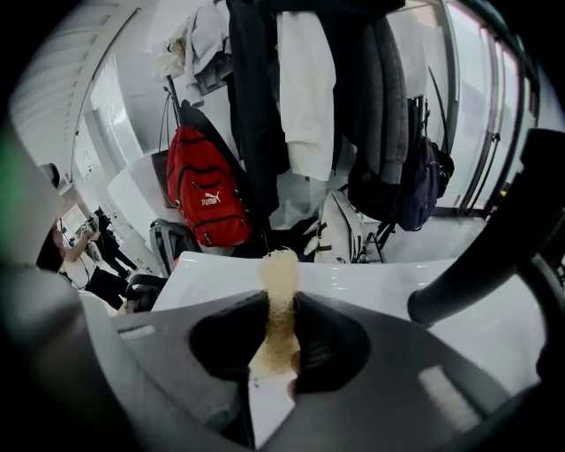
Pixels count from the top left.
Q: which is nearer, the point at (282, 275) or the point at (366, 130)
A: point at (282, 275)
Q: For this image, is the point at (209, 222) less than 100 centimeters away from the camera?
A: Yes
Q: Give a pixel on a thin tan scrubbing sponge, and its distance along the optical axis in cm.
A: (281, 296), 9.4 centimeters
